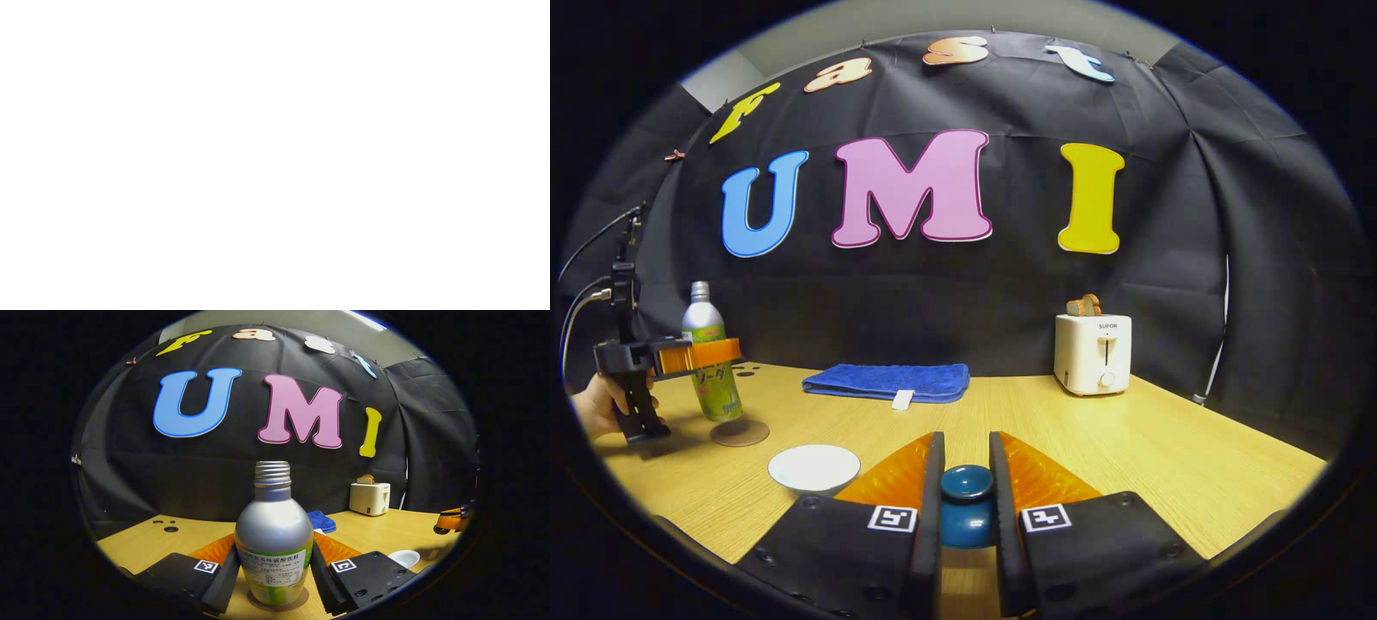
Q: Quick sanity check: point [305, 459] more than 30 inches out from the camera? Yes or no?
A: No.
Q: Depth of point [240, 463] from the viewer (inches)? Round it. Tell me briefly.
A: The camera is separated from point [240, 463] by 17 inches.
Q: i need the depth for point [171, 529]
(Unit: inches) Round it. Tell me briefly.
A: From the viewpoint of this photo, point [171, 529] is 13 inches away.
Q: Point [379, 394] is how far from the camera (inches)? Round it. Tell me briefly.
A: Along the camera's viewing axis, point [379, 394] is 23 inches out.
Q: How far back from the lens is point [272, 393] (inches)? Round it. Tell me briefly.
A: The depth of point [272, 393] is 17 inches.
Q: Work out how far point [375, 431] is from the camera's viewpoint. (Unit: inches) Round it. Tell me briefly.
A: The camera sees point [375, 431] at a depth of 24 inches.
Q: Estimate depth: point [293, 541]. (Unit: inches) Round it. Tell me briefly.
A: Relative to the camera, point [293, 541] sits at a depth of 3 inches.
Q: For the log: distance between point [240, 463] and point [379, 394] (inches)? Round it. Tell me briefly.
A: The segment joining point [240, 463] and point [379, 394] has a length of 38 inches.
